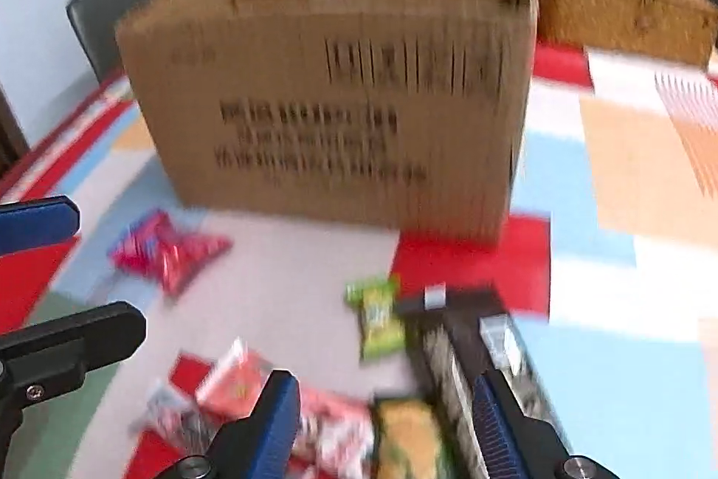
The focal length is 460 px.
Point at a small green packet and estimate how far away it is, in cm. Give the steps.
Location: (376, 316)
Edges: (367, 278), (389, 356)
Size in pixels = √((389 - 367)² + (356 - 278)²) = 81 px
True size ≈ 4.5 cm
Distance from the camera = focal length × true size / size in pixels = 460 × 4.5 / 81 = 25.6 cm
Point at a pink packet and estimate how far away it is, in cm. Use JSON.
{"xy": [166, 257], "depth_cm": 25.4}
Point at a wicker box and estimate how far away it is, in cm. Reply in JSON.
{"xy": [623, 9], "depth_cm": 43.7}
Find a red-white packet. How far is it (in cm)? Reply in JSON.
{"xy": [332, 434], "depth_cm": 19.8}
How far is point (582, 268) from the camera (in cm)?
26.5
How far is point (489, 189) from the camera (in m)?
0.24
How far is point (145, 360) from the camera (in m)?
0.24
